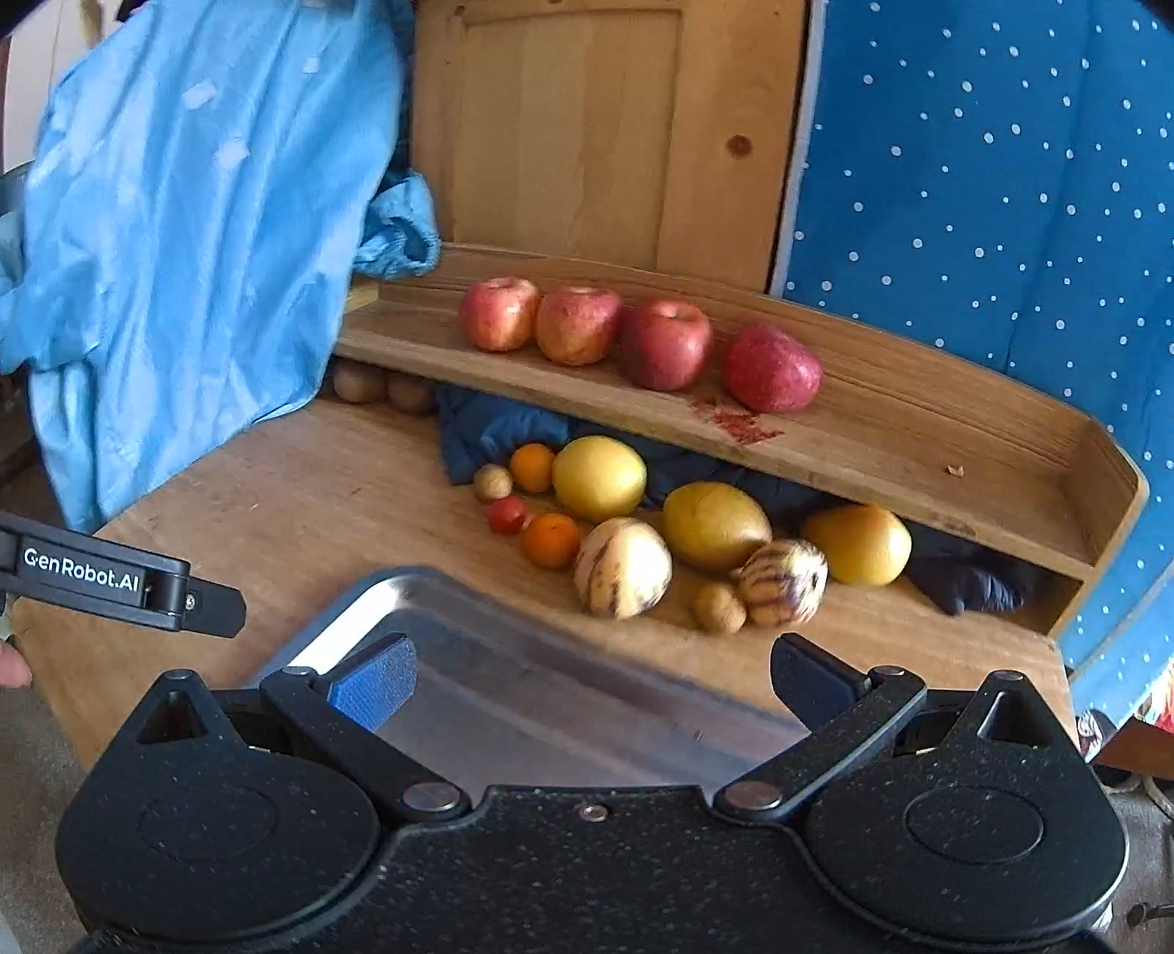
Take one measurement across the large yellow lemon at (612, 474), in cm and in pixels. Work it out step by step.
Physical span ~ 6.0 cm
Edge pixels: (555, 489), (645, 466)
Span in the image = sqrt((645 - 555)**2 + (489 - 466)**2) = 93 px
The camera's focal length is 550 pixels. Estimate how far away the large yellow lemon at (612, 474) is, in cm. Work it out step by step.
Depth = focal length * physical span / span in the image = 550 * 6.0 / 93 = 35.5 cm
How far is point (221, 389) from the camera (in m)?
0.38
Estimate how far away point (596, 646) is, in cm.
26.8
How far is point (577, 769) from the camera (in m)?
0.23
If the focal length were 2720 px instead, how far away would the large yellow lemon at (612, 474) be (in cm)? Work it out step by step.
Depth = focal length * physical span / span in the image = 2720 * 6.0 / 93 = 175.5 cm
